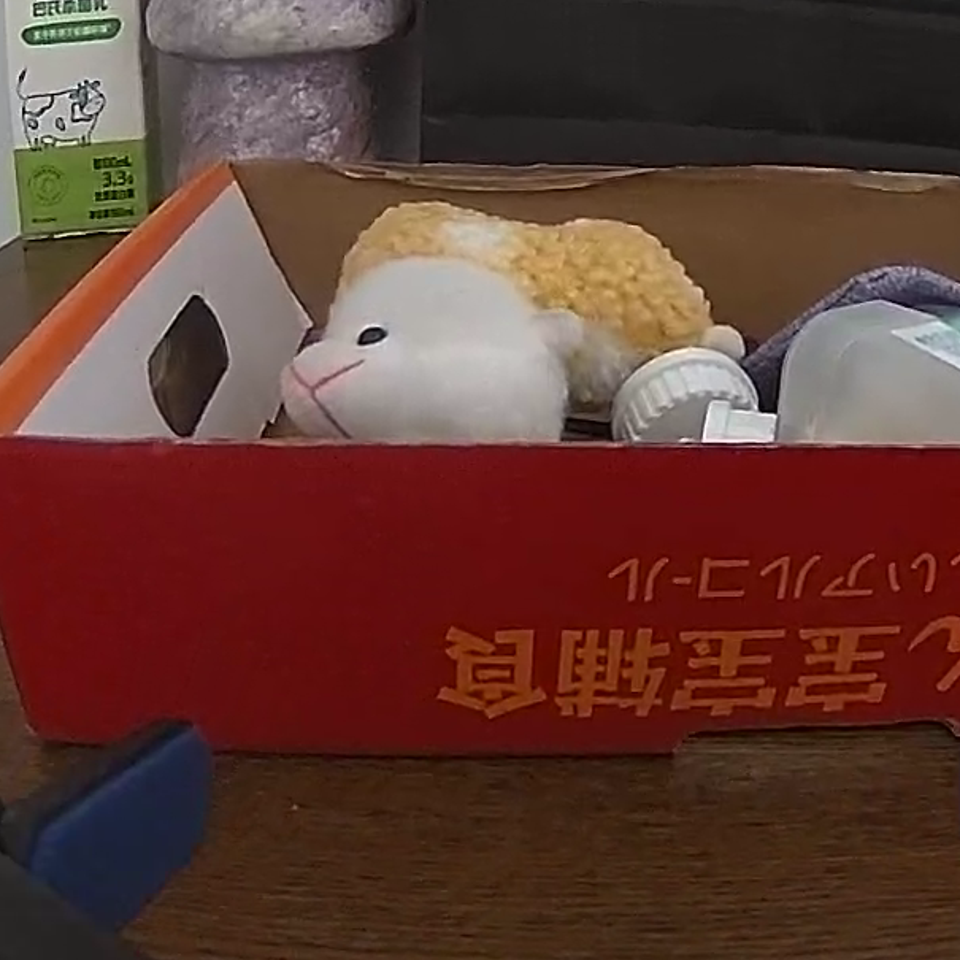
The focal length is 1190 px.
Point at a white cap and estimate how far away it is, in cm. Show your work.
Pixel: (665, 400)
Opposite edges: (613, 430), (741, 366)
Span in the image = sqrt((741 - 613)^2 + (430 - 366)^2) = 143 px
True span ≈ 3.7 cm
Distance = focal length * true span / span in the image = 1190 * 3.7 / 143 = 30.8 cm
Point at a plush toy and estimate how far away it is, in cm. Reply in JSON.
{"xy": [462, 329], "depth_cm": 25.4}
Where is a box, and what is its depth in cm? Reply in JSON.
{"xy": [172, 565], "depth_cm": 19.7}
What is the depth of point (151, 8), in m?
0.51
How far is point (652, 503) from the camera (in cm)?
19.7
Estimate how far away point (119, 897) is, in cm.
10.7
